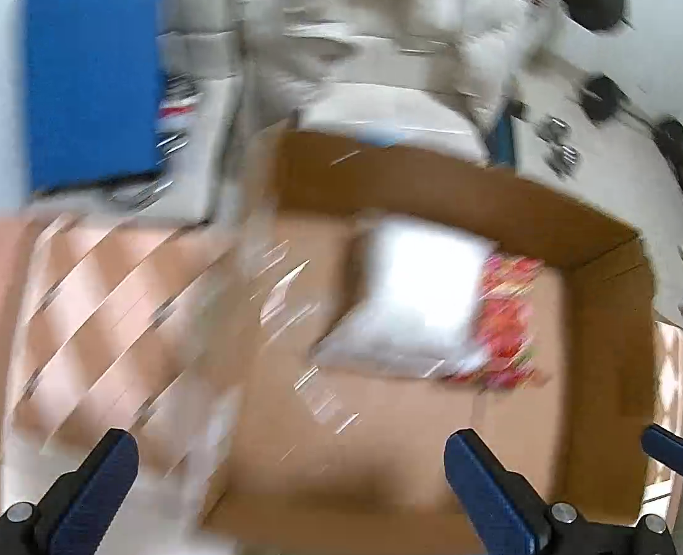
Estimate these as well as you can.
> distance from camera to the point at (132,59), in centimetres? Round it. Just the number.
50
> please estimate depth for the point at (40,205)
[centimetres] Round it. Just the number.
56
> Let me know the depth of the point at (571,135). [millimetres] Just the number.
1431
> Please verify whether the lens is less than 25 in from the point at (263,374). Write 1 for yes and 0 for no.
1
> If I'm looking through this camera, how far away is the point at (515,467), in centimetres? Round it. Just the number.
29
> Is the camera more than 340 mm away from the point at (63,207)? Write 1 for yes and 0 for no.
1
